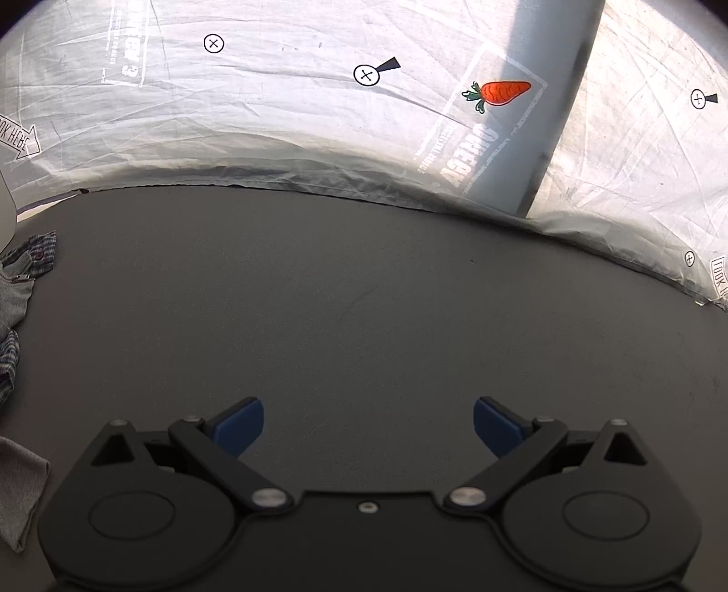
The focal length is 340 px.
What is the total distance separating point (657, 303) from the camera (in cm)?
36.4

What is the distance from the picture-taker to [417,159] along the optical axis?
382mm

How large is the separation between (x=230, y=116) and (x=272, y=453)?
0.40m

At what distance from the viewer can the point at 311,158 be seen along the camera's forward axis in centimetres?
39.3

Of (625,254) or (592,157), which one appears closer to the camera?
(592,157)

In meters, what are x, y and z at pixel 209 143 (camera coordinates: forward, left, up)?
(0.380, 0.221, 0.236)

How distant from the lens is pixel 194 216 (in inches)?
13.73

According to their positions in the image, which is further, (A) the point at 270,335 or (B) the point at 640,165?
(B) the point at 640,165

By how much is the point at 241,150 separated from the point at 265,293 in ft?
0.78

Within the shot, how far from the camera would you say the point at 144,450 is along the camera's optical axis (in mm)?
64

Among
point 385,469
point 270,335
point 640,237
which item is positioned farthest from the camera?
point 640,237

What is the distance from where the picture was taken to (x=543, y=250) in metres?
0.39

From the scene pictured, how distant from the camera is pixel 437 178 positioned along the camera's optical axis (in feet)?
1.30

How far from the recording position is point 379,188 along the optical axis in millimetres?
395

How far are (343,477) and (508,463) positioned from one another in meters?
0.16

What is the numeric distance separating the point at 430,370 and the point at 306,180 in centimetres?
27.9

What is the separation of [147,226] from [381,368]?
0.32 m

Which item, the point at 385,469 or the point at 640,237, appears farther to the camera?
the point at 640,237

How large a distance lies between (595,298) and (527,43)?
0.982 ft

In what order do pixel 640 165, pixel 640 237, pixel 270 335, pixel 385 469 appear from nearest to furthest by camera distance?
pixel 385 469
pixel 270 335
pixel 640 165
pixel 640 237

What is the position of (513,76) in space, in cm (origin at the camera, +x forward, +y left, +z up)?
(26.5, -14.6, 24.9)

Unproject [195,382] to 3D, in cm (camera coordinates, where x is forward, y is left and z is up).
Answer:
(22.8, 13.3, -4.9)

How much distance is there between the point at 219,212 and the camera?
1.169 feet
